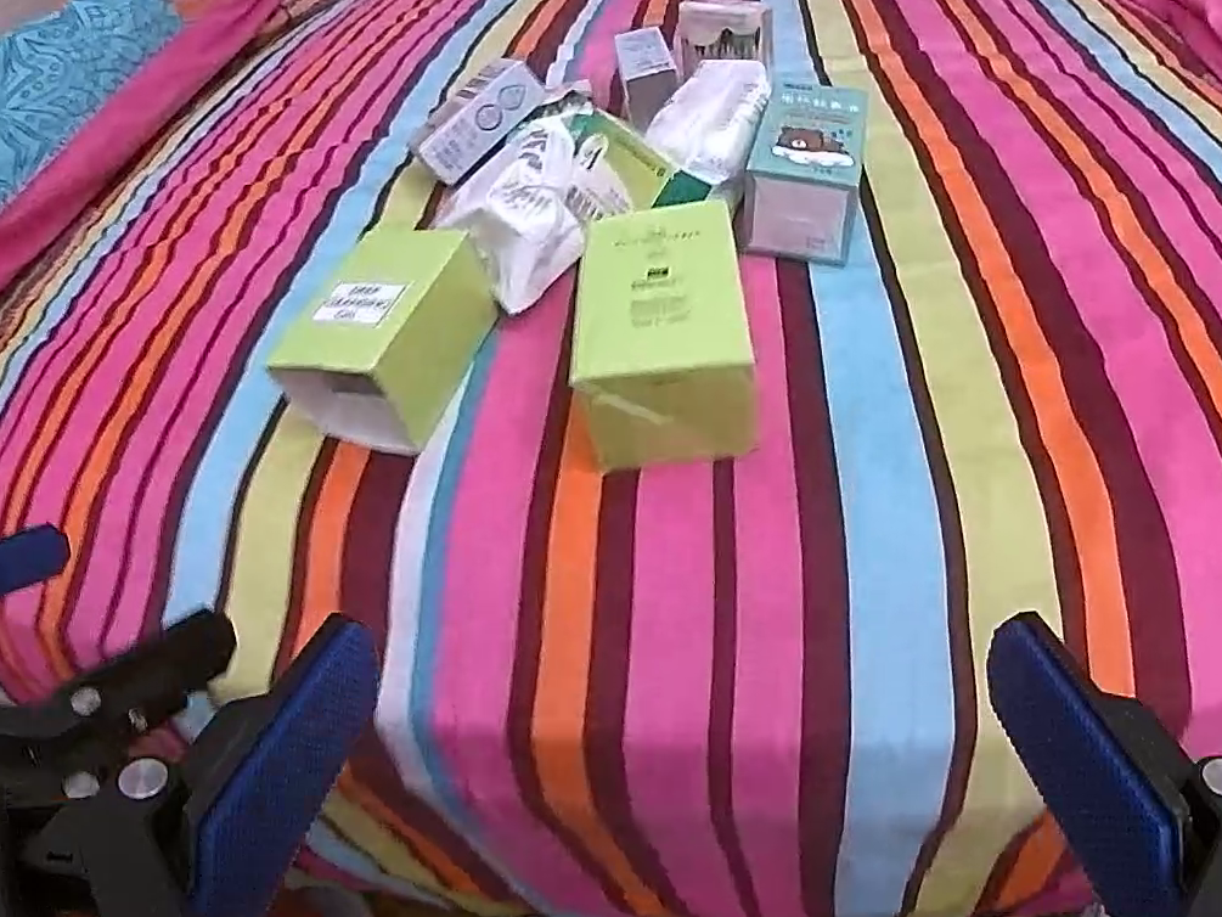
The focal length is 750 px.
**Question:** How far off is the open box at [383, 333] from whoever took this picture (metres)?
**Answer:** 0.246 metres, roughly.

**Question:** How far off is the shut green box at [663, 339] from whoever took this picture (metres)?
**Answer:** 0.227 metres, roughly.

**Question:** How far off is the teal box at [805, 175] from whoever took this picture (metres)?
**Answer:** 0.284 metres, roughly.

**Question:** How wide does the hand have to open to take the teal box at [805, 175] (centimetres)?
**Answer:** It's about 4.6 centimetres across.

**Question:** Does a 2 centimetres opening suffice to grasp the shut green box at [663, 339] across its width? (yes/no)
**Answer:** No

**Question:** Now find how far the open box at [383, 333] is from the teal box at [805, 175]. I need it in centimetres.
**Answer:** Straight line: 17.1 centimetres.

